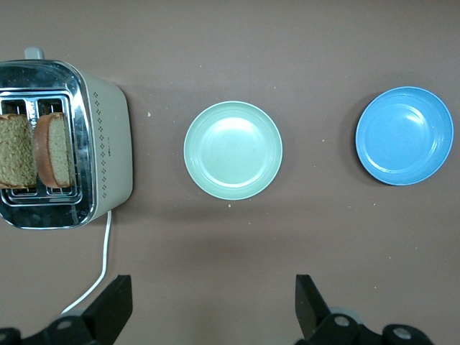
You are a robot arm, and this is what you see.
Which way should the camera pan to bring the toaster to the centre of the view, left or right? left
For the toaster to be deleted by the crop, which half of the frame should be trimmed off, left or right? left
